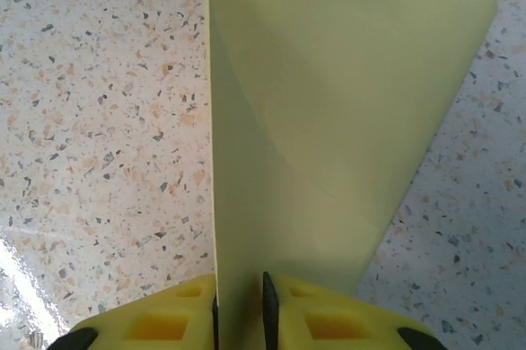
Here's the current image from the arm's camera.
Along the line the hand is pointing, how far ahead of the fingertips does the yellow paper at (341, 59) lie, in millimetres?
Around 61 millimetres forward.
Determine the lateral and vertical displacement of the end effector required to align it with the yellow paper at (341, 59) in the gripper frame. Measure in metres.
Move the gripper 0.035 metres to the right and 0.049 metres up.
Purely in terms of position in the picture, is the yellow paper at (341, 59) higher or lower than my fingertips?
In the picture, the yellow paper at (341, 59) appears higher than the fingertips.
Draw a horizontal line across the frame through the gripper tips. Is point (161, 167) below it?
No.
